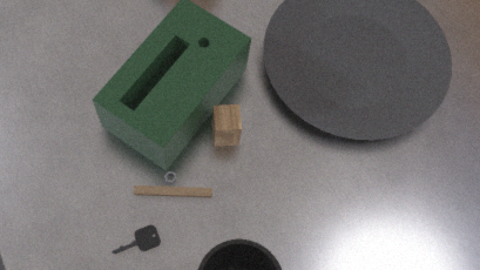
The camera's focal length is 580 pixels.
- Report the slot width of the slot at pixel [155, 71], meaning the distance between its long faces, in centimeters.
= 2.1
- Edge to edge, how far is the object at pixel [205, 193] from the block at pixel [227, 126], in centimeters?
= 5.4
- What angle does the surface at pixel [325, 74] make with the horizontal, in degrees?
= 0
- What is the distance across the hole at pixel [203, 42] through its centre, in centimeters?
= 1.3
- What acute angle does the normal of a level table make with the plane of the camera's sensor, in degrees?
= 66
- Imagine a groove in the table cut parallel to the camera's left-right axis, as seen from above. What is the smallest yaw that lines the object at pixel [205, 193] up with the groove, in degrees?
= 0
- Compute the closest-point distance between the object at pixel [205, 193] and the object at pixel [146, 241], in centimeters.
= 3.5
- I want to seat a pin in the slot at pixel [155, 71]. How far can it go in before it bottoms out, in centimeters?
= 3.6
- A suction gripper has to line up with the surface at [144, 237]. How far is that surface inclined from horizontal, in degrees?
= 0
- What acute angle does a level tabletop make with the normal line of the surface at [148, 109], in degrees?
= 90
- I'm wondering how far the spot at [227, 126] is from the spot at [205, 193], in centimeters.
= 8.1
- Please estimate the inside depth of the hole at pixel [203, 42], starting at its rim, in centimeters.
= 1.1
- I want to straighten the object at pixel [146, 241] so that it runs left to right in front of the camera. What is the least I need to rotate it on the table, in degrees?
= 24
